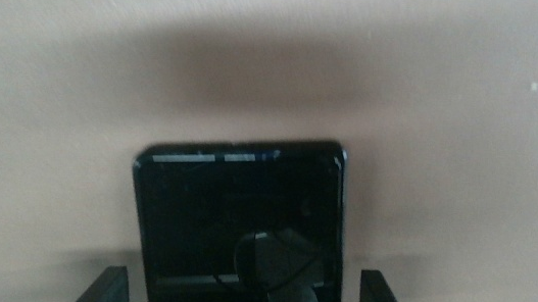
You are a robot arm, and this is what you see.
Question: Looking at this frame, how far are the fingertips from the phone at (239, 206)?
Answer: It's 4.5 centimetres.

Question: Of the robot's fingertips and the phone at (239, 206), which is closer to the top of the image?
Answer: The phone at (239, 206) is nearer the top of the image than the robot's fingertips.

